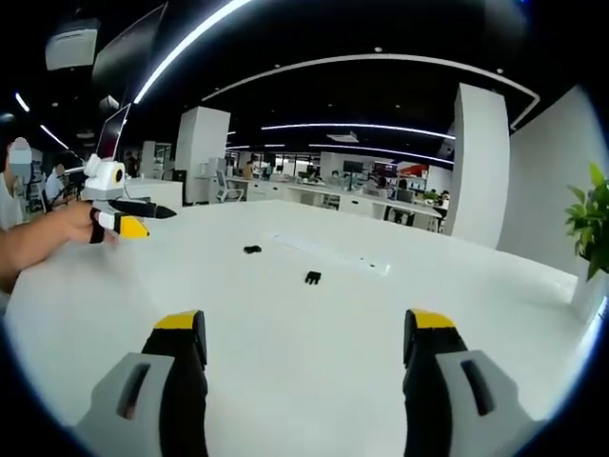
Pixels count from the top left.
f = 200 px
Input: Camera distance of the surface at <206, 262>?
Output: about 29.4cm
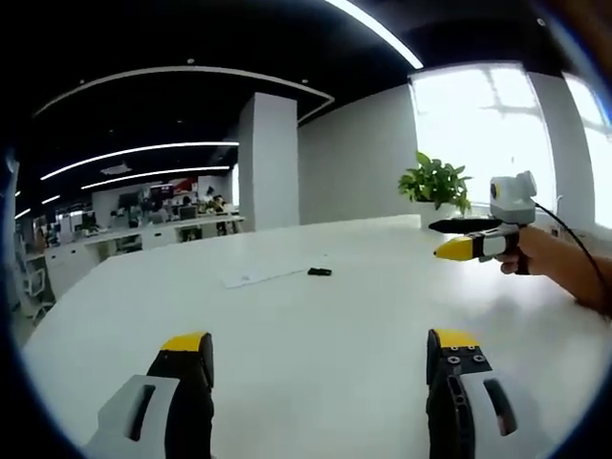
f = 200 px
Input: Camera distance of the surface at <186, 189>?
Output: about 432.7cm
